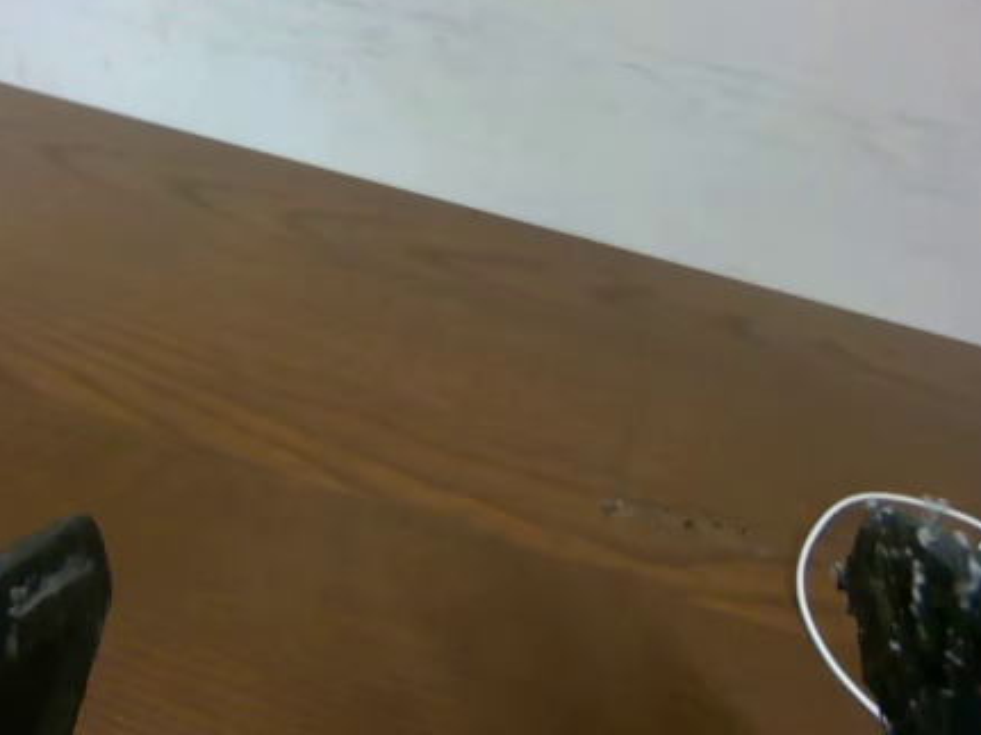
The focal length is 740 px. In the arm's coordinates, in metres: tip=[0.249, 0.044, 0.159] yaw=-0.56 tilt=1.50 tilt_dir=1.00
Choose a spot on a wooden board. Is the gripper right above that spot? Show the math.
Wooden board: pixel (456, 449)
Going straight down, the gripper lands: below the picture
Gap right in the picture ≈ 0.020 m
Gap up in the picture ≈ 0.224 m
Picture right, in the arm's axes = (cos(yaw), sin(yaw)) = (cos(-0.56), sin(-0.56)) = (0.847, -0.531)
Picture up, in the arm's axes = (-sin(yaw), cos(yaw)) = (0.531, 0.847)
Move = gap right * picture right + gap up * picture up = 0.020 * (0.847, -0.531) + 0.224 * (0.531, 0.847) = (0.136, 0.179) m
New position = tip + move = (0.249, 0.044) + (0.136, 0.179) = (0.385, 0.223) m
Distance to move = sqrt(0.136^2 + 0.179^2) = 0.225 m
Lined up (within 0.02 m)? 0.225 >= 0.02, so no
